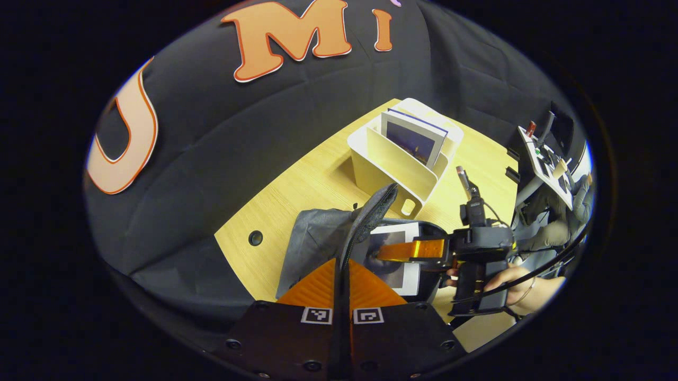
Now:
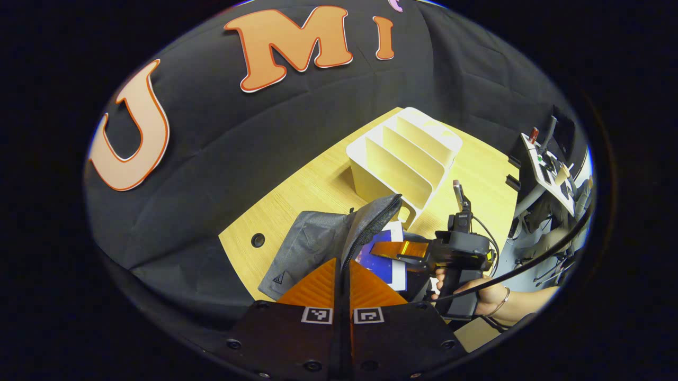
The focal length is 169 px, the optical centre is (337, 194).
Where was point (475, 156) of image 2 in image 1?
[475, 148]
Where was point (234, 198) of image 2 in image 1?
[229, 194]
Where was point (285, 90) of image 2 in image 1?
[281, 80]
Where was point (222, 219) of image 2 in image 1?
[217, 218]
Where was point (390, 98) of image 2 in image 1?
[388, 90]
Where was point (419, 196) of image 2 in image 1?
[423, 187]
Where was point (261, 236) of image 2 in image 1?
[259, 233]
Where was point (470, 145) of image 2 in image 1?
[469, 137]
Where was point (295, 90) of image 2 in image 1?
[292, 80]
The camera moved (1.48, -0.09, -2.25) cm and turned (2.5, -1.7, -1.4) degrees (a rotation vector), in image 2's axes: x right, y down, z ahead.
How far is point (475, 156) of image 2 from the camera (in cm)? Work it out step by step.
Same point in image 1: (475, 148)
Lens distortion: too large to triangulate
Estimated depth ≈ 54.3 cm
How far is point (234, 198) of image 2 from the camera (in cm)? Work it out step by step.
Same point in image 1: (229, 194)
Lens distortion: too large to triangulate
Estimated depth ≈ 47.4 cm
